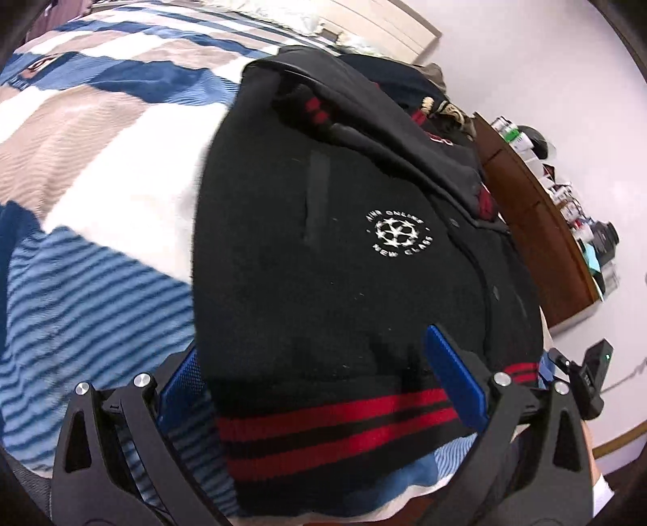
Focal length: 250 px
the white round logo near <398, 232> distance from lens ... 19.7 centimeters
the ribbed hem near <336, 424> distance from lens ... 9.2 centimeters
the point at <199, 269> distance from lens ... 9.9 centimeters
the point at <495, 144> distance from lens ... 101.9 centimeters
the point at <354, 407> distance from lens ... 10.0 centimeters
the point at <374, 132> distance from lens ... 24.4 centimeters
